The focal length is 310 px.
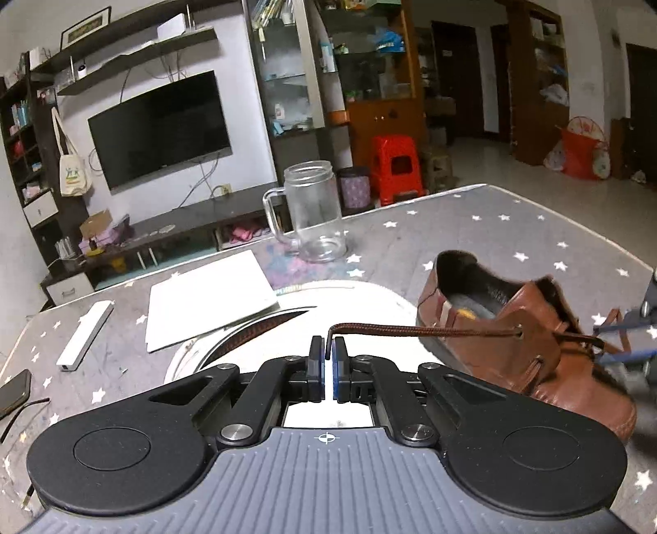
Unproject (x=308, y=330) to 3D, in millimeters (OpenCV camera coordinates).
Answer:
(-20, 69, 343)

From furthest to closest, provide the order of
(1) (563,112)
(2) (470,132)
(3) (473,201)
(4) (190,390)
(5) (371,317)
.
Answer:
(2) (470,132)
(1) (563,112)
(3) (473,201)
(5) (371,317)
(4) (190,390)

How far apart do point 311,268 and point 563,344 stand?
34.9 centimetres

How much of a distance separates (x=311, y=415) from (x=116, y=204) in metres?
2.501

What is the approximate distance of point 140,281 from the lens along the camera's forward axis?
19.82 inches

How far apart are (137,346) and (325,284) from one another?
10.87 inches

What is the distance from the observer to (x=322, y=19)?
172.3cm

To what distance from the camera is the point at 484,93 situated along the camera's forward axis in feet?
11.573

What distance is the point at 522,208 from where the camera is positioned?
1.751 feet

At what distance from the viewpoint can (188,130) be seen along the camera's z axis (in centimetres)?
190.1

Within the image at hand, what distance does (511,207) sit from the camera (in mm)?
544

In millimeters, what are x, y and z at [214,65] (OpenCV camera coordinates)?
(-802, -1457, 1733)

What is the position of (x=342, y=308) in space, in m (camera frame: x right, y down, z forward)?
(0.019, 0.047, 0.364)

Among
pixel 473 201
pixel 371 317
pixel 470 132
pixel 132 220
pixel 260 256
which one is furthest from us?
pixel 470 132

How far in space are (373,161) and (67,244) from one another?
100.05 inches

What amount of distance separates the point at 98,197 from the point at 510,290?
104.94 inches

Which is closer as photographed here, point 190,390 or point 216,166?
point 190,390

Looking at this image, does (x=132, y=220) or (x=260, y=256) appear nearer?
(x=260, y=256)

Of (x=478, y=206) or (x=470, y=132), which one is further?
(x=470, y=132)

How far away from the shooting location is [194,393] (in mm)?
79

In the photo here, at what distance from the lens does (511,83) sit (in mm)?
2693

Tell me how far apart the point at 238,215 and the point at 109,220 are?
118.0cm

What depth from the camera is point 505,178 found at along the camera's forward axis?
260.1 centimetres
